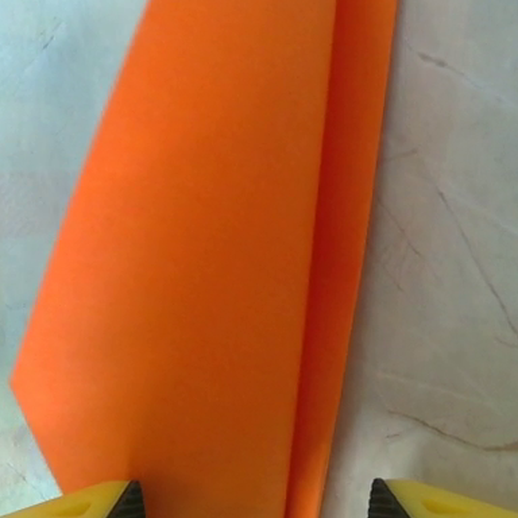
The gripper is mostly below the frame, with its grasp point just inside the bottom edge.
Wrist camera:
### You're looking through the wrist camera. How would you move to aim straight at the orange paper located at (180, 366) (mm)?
13 mm left; 22 mm up.

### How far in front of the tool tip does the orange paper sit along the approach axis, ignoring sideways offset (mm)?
11 mm.

